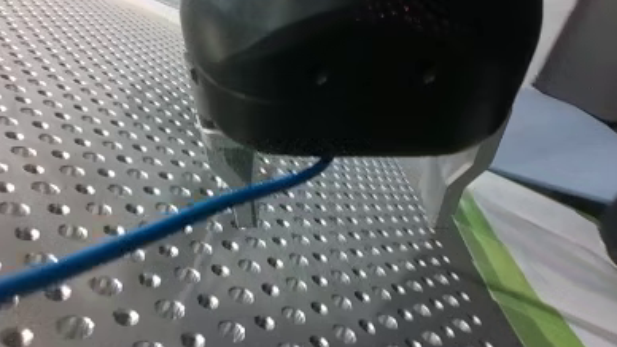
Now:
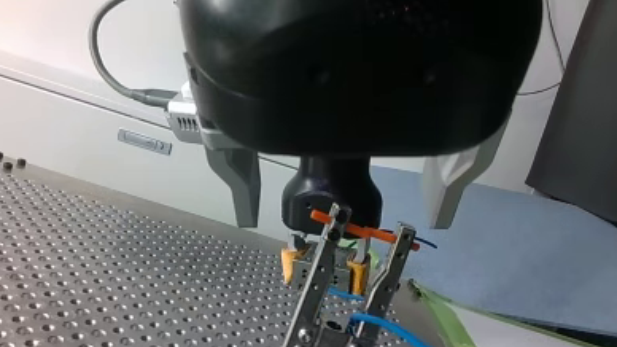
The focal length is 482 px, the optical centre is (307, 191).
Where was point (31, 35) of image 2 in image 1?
out of view
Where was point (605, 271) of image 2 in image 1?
[588, 154]
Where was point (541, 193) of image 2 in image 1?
[543, 92]
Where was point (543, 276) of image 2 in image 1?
[528, 148]
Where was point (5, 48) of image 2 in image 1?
out of view
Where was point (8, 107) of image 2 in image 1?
out of view
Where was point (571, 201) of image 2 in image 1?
[571, 102]
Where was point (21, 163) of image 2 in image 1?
out of view
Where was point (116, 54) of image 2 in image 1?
out of view
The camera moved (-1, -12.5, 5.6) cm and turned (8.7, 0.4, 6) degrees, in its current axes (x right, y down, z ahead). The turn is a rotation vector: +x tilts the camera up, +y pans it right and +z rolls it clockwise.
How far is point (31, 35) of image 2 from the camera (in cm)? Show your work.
Match in image 1: out of view, so can't triangulate
Depth ≈ 121.3 cm
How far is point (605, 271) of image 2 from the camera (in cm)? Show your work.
Match in image 1: (588, 154)
Lens distortion: small
Without the rotation = (588, 154) rotated by (-8.7, -0.4, -6) degrees = (581, 198)
Parallax in y = 198 - 271 = -73 px
Pixels from centre = 198 - 191 = 7 px
Depth = (focal length × move down - pixels from centre × move ahead) / parallax = (482 × (-12.5) - 7 × 5.6) / (-73) = (-6025 - 39.2) / (-73) = -6064.2 / (-73) = 83.1 cm
